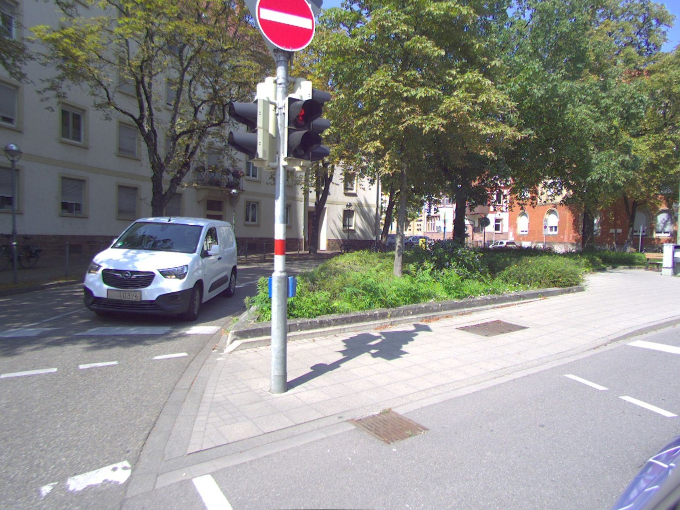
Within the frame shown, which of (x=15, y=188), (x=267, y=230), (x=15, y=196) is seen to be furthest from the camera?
(x=267, y=230)

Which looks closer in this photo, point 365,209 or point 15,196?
point 15,196

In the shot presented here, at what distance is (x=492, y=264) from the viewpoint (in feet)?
45.9

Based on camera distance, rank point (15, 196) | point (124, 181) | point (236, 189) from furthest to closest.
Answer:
point (236, 189), point (124, 181), point (15, 196)

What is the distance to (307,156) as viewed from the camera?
399cm

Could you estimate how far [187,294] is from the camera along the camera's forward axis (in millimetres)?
6913

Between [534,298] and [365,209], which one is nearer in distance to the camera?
[534,298]

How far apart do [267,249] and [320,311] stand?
2364cm

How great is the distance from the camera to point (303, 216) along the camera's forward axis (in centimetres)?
3252

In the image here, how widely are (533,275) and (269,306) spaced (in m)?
7.59

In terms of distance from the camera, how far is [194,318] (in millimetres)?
7318

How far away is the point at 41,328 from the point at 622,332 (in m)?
9.16

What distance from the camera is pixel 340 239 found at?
35.2 metres

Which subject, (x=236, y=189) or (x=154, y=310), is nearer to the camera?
(x=154, y=310)

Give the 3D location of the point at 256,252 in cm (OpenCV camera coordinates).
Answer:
(-531, -13, 2654)

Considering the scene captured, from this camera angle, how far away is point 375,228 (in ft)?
123

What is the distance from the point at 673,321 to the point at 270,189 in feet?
82.8

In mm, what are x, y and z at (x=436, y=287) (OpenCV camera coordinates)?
(2295, 731, 10130)

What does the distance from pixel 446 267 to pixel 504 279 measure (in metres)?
1.98

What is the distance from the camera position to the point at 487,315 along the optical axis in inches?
323

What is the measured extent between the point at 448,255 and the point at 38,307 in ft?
31.5

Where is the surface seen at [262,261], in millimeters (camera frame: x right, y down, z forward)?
(-4064, 318, 21891)

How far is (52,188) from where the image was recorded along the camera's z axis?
17.1 meters
